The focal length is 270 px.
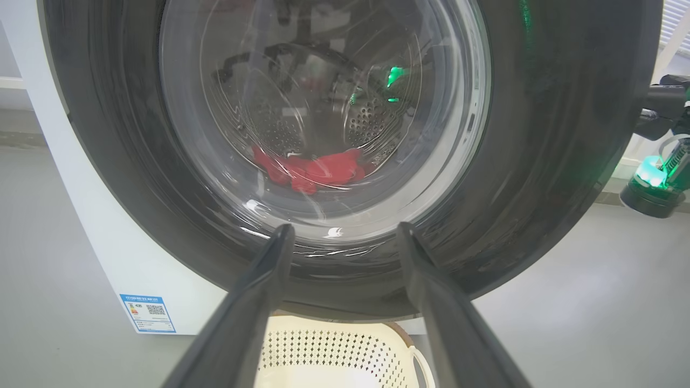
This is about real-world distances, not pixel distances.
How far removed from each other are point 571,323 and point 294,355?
693 millimetres

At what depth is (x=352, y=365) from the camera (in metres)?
0.475

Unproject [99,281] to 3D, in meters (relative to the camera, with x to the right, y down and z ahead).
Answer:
(-0.547, 0.207, 0.561)

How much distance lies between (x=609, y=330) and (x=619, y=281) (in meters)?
0.282

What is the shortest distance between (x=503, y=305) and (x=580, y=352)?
0.179 meters

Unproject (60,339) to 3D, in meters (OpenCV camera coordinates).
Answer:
(-0.527, 0.278, 0.448)

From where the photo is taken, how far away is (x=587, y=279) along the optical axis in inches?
31.43

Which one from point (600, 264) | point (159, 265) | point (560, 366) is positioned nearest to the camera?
point (159, 265)

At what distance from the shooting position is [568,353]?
1.870ft

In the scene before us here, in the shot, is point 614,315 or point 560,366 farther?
point 614,315

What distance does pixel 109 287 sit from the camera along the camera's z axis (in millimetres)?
552

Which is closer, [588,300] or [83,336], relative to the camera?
[83,336]

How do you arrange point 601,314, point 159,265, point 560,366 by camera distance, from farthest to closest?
point 601,314
point 560,366
point 159,265

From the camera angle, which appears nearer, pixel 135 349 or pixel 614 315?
pixel 135 349

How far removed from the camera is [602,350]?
58.4 centimetres

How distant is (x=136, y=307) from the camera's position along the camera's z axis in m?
0.427

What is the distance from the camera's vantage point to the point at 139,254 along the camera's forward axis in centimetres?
36.6

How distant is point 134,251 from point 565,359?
862 millimetres

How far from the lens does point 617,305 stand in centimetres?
71.6

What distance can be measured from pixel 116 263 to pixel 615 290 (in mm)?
1246

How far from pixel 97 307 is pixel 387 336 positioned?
58.2 cm

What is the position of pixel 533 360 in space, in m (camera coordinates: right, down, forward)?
(0.404, 0.371, 0.546)

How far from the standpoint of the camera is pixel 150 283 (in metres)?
0.399
